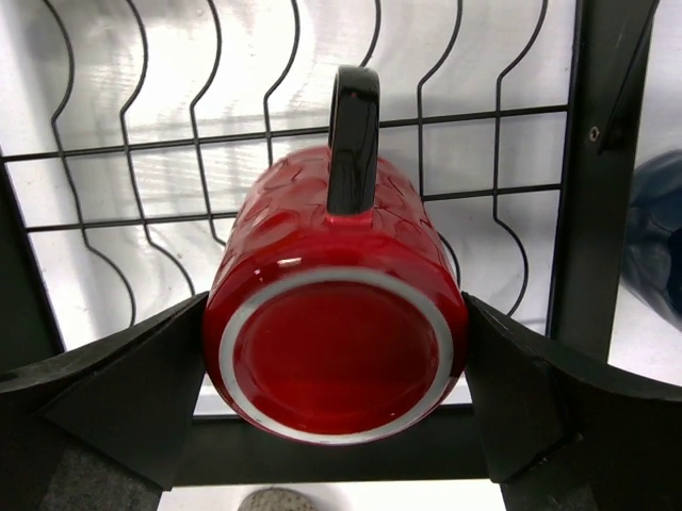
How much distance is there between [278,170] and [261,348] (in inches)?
3.06

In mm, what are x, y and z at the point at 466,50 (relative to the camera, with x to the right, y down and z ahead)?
(54, -94, 194)

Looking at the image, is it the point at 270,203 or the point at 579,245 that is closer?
the point at 270,203

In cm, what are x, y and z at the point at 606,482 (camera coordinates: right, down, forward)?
(4.0, 3.6, 6.5)

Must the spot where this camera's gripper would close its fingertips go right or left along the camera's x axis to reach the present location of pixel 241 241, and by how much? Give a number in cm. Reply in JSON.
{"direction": "left", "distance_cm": 2.7}

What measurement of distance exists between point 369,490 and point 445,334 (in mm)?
225

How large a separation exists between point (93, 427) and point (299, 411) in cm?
6.2

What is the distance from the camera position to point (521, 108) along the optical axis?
0.654ft

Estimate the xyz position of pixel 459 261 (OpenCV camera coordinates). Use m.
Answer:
(0.062, 0.005, 0.236)

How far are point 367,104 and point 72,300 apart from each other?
0.24 metres

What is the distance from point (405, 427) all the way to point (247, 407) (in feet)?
0.17

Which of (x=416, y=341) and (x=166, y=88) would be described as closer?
(x=416, y=341)

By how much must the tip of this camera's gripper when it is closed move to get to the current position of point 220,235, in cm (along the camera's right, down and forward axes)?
(-6.7, -2.8, 8.6)

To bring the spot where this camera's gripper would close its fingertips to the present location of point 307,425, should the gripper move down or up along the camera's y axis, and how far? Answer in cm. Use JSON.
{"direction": "down", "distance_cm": 3.6}

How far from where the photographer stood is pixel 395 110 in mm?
208

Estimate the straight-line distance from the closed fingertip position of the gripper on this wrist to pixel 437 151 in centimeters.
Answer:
10.9

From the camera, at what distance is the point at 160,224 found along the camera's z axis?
23.4 cm

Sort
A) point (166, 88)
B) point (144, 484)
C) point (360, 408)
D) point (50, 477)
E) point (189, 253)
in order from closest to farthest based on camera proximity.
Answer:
point (50, 477) < point (144, 484) < point (360, 408) < point (166, 88) < point (189, 253)

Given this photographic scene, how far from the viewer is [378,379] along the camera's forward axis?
0.411ft

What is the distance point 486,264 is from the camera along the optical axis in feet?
0.77

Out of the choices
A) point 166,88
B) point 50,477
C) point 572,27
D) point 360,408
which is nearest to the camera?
point 50,477

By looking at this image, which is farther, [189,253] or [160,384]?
[189,253]

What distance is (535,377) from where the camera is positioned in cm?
8.5

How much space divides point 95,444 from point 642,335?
0.908 feet

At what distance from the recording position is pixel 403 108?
207 mm

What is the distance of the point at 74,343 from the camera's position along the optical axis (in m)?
0.27

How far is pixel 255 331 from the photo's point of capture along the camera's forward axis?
0.383ft
